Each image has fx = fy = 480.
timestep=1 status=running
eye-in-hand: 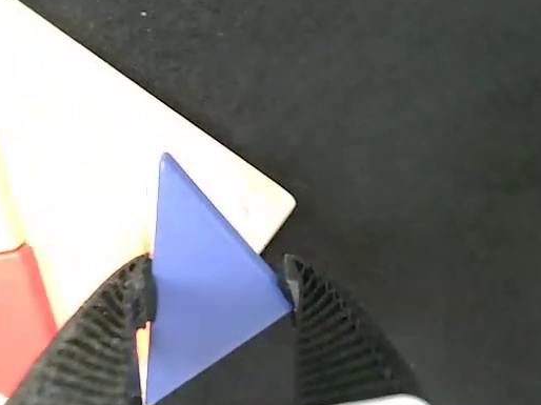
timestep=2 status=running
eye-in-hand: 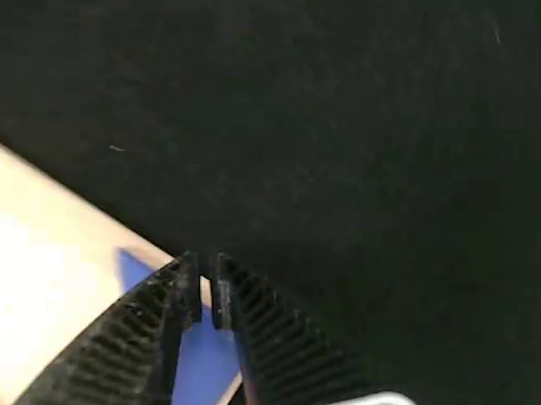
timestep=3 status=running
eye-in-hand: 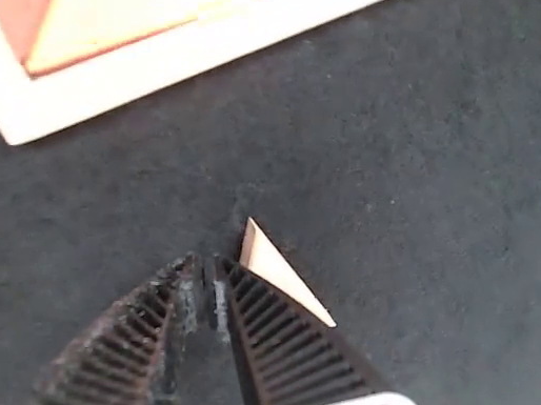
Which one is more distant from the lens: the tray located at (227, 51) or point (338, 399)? the tray located at (227, 51)
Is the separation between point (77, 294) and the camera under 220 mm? yes
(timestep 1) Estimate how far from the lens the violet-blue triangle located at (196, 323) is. about 122 mm
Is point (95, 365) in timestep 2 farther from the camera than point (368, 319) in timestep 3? no
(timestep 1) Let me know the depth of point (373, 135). about 160 mm
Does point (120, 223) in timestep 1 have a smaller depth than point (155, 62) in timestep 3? no
